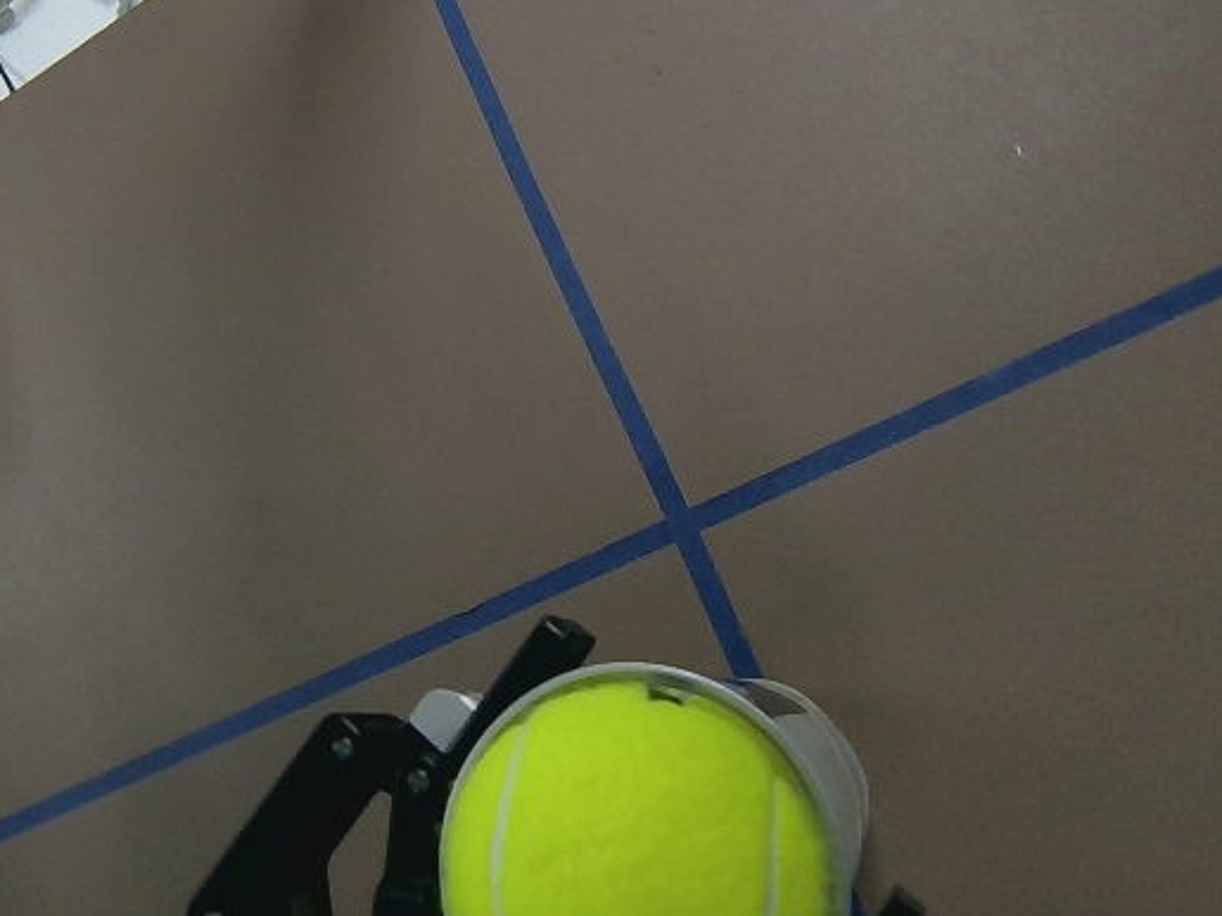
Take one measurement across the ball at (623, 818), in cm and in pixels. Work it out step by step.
Actual size ≈ 6.1 cm
Edges: (447, 818), (819, 818)
Size in pixels = 819 - 447 = 372 px
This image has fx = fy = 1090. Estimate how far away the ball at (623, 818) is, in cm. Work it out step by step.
Depth = focal length · actual size / size in pixels = 1090 · 6.1 / 372 = 17.9 cm
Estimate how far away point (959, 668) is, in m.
0.38
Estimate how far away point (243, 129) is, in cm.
57.0
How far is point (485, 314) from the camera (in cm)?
48.5
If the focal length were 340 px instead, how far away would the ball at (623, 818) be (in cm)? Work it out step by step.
Depth = focal length · actual size / size in pixels = 340 · 6.1 / 372 = 5.6 cm
